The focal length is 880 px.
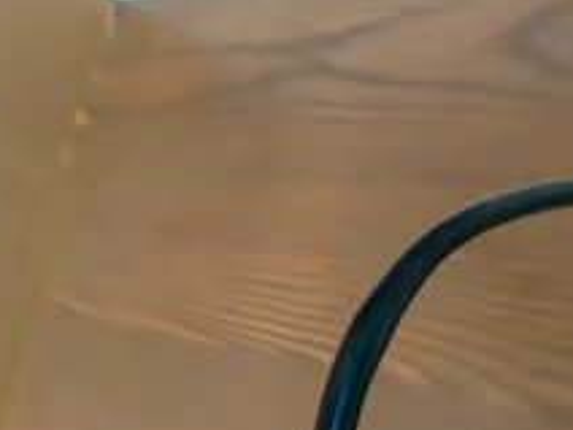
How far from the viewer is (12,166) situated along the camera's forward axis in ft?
3.036

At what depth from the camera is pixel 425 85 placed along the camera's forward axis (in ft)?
2.181

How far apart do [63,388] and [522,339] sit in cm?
48.8

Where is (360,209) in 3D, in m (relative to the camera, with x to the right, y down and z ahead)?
(0.057, -0.003, 0.672)

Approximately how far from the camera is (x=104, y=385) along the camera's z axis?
81.6 cm

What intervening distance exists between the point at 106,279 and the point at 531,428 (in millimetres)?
472

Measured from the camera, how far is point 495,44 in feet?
2.078

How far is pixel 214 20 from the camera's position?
2.842 ft

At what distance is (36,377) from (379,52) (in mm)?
480

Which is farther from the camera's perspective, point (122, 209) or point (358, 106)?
point (122, 209)

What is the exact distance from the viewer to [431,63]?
667 millimetres

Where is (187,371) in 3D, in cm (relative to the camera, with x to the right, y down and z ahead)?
(-8.4, 13.5, 74.7)

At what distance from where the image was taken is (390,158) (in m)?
0.666

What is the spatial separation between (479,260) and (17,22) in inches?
22.61

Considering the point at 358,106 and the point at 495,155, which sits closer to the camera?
the point at 495,155

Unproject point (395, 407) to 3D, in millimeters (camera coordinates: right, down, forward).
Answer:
(76, 133, 599)

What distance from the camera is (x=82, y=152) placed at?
95.6 cm

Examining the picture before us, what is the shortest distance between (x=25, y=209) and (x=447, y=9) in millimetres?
504

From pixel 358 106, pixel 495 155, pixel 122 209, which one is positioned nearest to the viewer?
pixel 495 155

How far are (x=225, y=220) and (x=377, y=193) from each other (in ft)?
0.531

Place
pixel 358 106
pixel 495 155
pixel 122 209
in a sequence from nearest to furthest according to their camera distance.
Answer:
pixel 495 155 → pixel 358 106 → pixel 122 209

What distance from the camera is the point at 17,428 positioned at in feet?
2.921
